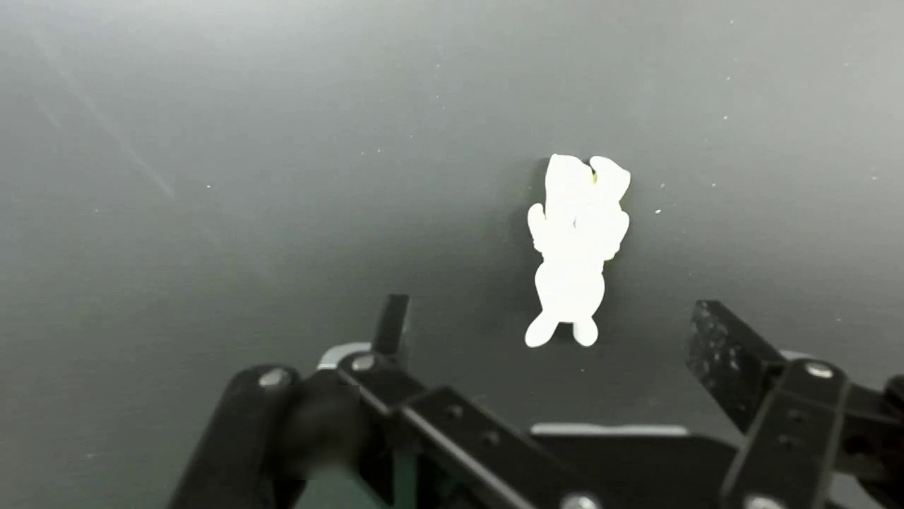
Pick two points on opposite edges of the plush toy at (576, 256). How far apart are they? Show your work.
Physical size ≈ 9.7 cm
Edges: (574, 338), (580, 159)
Size in pixels = √((580 - 574)² + (338 - 159)²) = 179 px
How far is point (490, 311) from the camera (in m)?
0.286
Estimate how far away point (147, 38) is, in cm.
26.4
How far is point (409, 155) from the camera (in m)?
0.267
